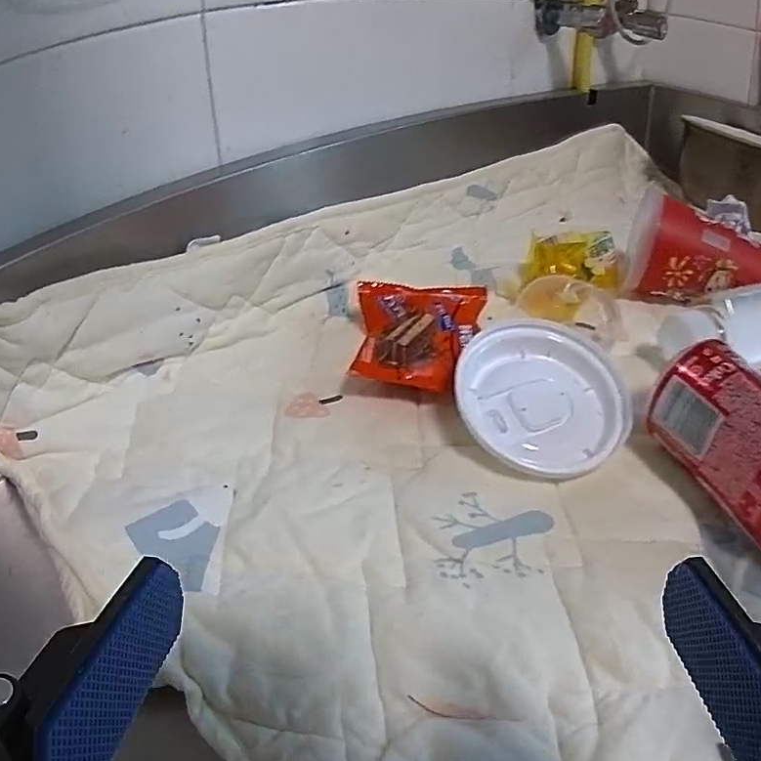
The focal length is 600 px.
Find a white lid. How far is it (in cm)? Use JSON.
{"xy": [540, 395], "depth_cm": 31.8}
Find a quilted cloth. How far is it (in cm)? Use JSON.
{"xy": [426, 655], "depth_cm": 21.6}
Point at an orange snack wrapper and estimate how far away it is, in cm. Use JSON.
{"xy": [415, 329], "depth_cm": 34.7}
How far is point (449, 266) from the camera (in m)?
0.478
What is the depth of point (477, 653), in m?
0.217
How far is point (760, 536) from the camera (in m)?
0.230
